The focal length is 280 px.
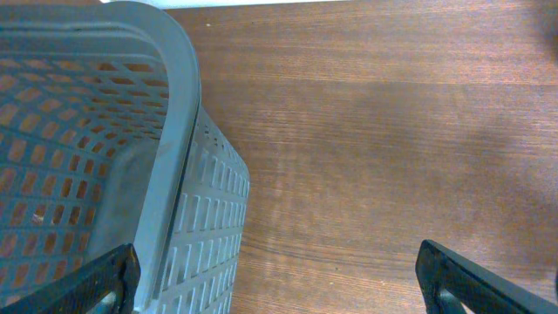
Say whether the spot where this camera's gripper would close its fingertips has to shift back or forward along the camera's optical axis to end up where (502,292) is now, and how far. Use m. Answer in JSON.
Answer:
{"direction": "back", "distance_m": 0.031}

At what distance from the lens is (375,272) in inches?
14.56

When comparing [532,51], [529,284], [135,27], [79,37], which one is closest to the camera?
[135,27]

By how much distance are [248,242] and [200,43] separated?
1.179 ft

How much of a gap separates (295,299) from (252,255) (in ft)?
0.274

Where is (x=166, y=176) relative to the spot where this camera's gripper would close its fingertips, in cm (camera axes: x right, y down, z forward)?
(-5.8, -2.4, 5.1)

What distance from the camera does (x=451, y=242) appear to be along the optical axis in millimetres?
360

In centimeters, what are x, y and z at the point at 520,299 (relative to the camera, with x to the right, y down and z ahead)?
(5.3, 3.1, 6.2)

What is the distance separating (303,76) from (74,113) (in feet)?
1.044

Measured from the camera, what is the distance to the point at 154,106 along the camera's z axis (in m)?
0.318

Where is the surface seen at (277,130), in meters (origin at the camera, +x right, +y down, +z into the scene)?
(-0.004, -0.043, 0.444)

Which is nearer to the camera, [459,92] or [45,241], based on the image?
[45,241]

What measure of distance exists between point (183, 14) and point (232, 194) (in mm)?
405

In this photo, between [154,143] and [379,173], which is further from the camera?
[154,143]

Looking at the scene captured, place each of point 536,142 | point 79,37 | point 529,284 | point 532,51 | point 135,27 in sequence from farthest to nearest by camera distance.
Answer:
point 532,51, point 536,142, point 529,284, point 79,37, point 135,27

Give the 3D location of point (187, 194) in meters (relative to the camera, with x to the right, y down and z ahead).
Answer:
(-0.063, 0.024, 0.190)

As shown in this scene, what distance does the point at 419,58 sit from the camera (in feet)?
1.392

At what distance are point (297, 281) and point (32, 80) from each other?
376mm

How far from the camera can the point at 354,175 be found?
40.4 centimetres

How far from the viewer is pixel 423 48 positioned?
42.6cm

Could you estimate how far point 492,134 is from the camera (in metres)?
0.379

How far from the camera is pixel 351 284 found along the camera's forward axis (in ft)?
1.220

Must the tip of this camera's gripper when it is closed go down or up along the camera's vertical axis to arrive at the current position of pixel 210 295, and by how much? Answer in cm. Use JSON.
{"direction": "down", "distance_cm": 10.3}

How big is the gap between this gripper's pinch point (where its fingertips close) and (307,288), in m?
0.323

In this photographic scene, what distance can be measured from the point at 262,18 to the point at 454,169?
0.392 metres

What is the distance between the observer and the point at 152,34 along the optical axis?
0.550ft

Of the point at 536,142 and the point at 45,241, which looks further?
the point at 536,142
